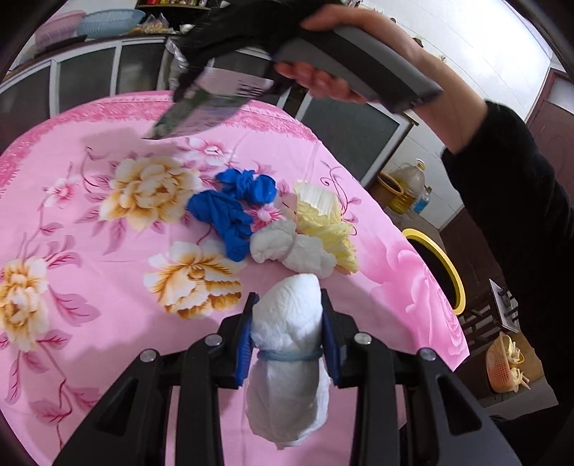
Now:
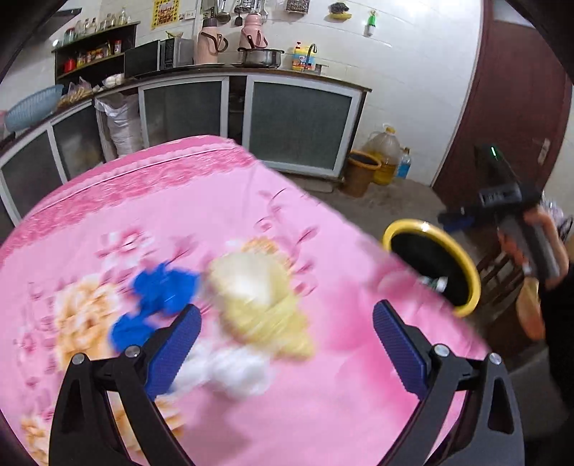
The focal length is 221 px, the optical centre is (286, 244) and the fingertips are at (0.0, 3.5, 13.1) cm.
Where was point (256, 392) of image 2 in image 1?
[321, 274]
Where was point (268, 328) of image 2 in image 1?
[335, 233]
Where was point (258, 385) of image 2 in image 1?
[322, 270]
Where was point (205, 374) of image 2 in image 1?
[287, 245]
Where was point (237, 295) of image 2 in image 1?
[312, 207]
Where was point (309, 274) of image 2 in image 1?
[354, 225]
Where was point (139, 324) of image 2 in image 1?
[231, 199]
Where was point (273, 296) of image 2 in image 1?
[335, 220]
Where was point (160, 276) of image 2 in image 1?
[250, 176]
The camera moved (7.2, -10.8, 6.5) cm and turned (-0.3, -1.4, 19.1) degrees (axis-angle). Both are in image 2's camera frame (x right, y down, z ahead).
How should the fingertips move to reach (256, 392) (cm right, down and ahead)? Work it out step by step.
Same point in image 1: (321, 274)
Lens distortion: too large to triangulate
Depth by eye ≈ 15.8 cm
Right of the camera ≈ -2.6 cm
Down from the camera ≈ 12.8 cm
From the fingertips = (right, down, depth) - fingertips = (-2.6, 12.8, 15.8) - (0.0, 3.5, 13.1) = (-2.6, 9.3, 2.7) cm
Between the fingers? no
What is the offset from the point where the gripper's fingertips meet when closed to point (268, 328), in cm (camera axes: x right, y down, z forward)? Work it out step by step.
Same point in image 1: (335, 233)
Lens distortion: small
Corrected for the turn = (335, 233) rotated by (0.3, 1.4, -19.1) degrees = (334, 215)
Parallax in y = 215 - 328 = -113 px
Pixels from centre = 215 - 244 = -29 px
Depth = (focal length · move down - pixels from centre · move ahead) / parallax = (221 · (-10.8) - (-29) · 6.5) / (-113) = (-2386.8 - (-188.5)) / (-113) = -2198.3 / (-113) = 19.5 cm
Right of the camera ≈ -1.7 cm
Down from the camera ≈ 7.8 cm
From the fingertips = (right, down, depth) - fingertips = (-1.7, 7.8, 19.5) - (0.0, 3.5, 13.1) = (-1.7, 4.3, 6.4) cm
Between the fingers? no
